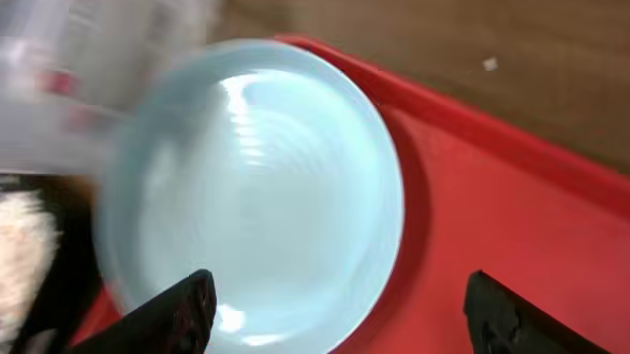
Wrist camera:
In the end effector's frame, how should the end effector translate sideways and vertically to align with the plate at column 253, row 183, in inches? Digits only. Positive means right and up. (-2.3, -1.6)
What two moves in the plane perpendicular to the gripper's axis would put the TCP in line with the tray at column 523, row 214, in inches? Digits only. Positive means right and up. (3.8, -1.2)
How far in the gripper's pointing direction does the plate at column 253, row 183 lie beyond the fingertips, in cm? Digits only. 13.2
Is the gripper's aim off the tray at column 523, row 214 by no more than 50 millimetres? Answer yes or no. No.
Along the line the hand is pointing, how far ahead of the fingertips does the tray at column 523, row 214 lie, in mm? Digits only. 82
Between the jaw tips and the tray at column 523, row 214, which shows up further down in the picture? The jaw tips.
